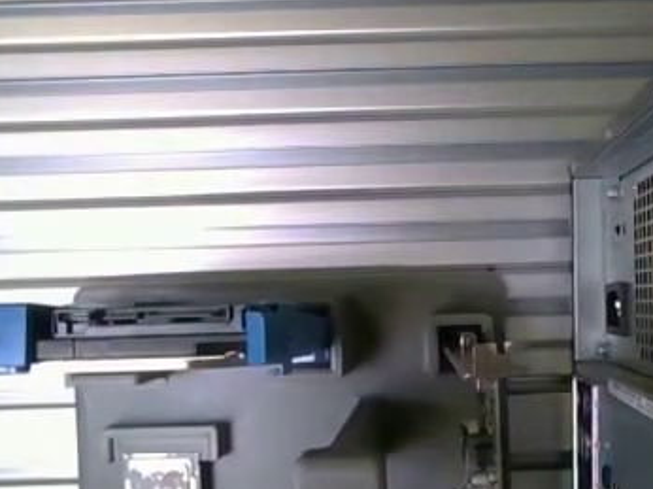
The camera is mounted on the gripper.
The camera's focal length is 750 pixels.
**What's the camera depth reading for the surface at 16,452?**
39.8 cm

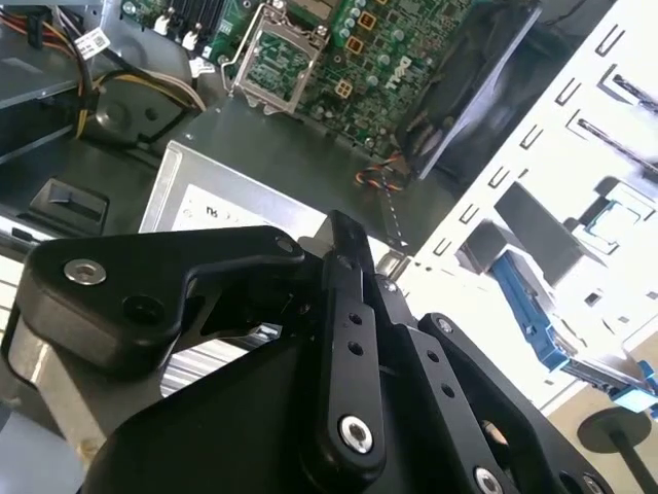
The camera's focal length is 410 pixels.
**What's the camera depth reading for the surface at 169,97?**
33.0 cm

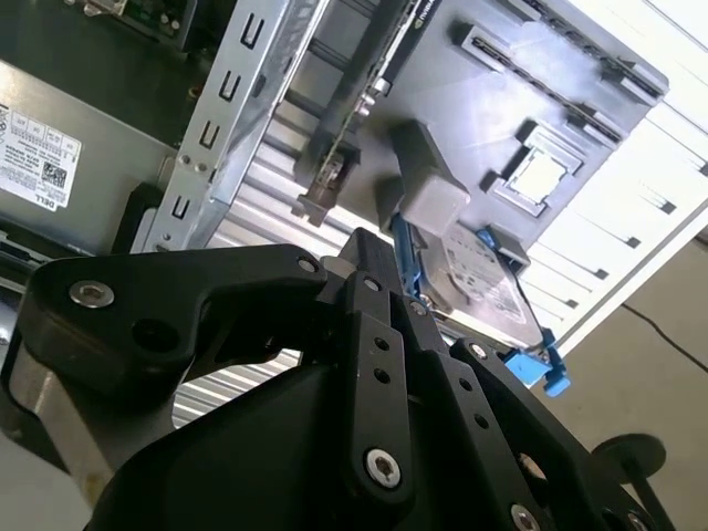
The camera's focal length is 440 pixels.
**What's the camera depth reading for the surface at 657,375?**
160.2 cm

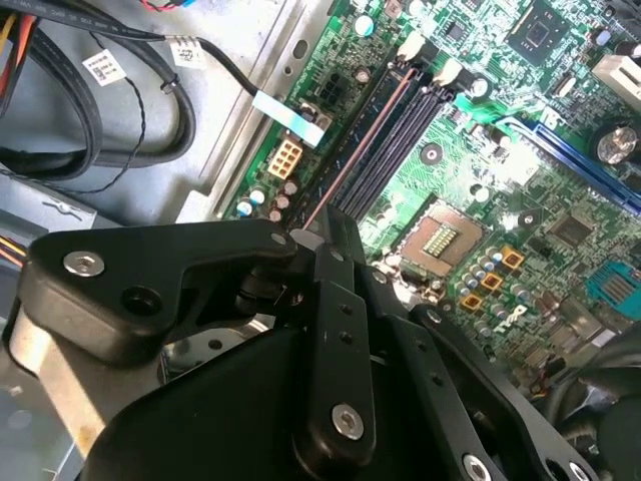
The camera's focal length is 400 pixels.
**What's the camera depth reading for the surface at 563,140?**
20.0 cm

